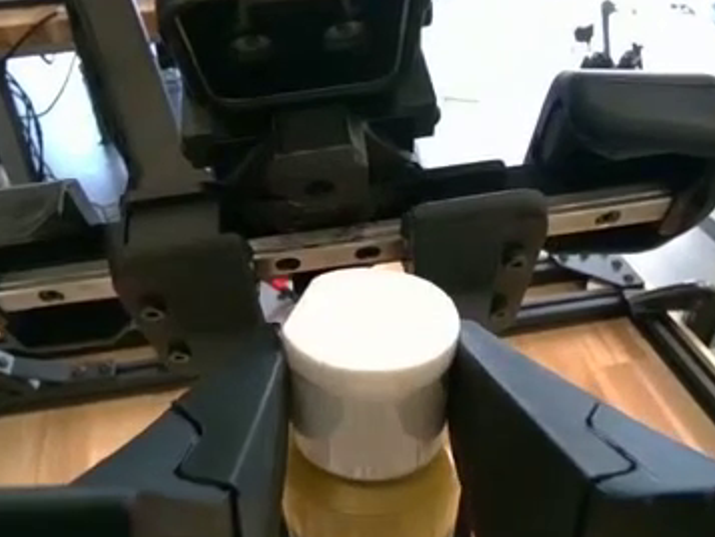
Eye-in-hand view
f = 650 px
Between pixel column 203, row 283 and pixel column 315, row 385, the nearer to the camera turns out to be pixel column 315, row 385.
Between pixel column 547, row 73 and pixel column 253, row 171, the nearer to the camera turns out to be pixel column 253, row 171.
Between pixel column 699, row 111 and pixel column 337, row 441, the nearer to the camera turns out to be pixel column 337, row 441.
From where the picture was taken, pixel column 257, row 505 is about 2.7 inches away.
